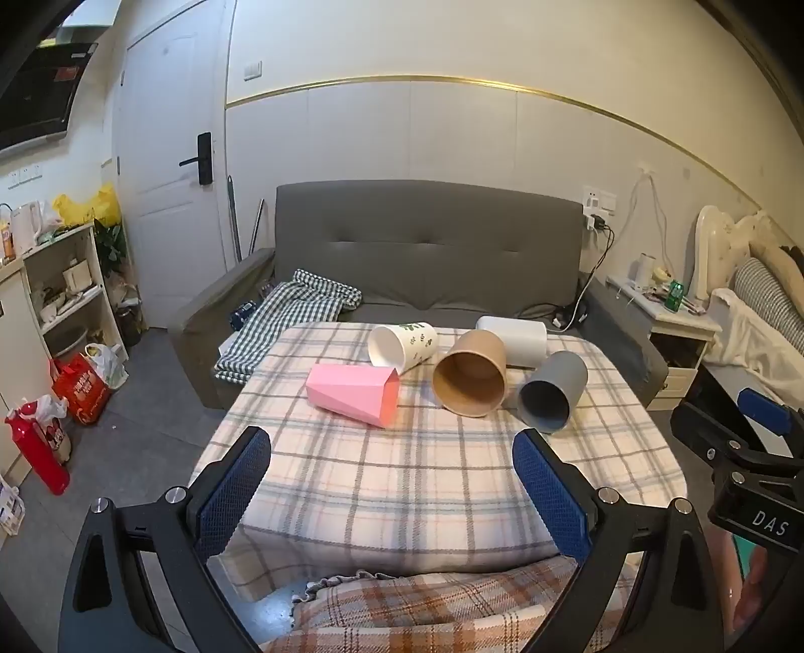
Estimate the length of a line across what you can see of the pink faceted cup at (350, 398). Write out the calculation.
Physical span ≈ 5.9 cm
Endpoints: (348, 417), (355, 365)
Span in the image = √((355 − 348)² + (417 − 365)²) = 52 px
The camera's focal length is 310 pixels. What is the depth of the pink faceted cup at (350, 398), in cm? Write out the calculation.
Distance from the camera = focal length × physical span ÷ span in the image = 310 × 5.9 ÷ 52 = 35.2 cm
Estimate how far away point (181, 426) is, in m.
0.957
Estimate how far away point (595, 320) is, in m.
0.873
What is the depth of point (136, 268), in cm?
137.6
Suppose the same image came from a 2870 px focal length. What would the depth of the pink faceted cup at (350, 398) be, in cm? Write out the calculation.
Distance from the camera = focal length × physical span ÷ span in the image = 2870 × 5.9 ÷ 52 = 325.6 cm
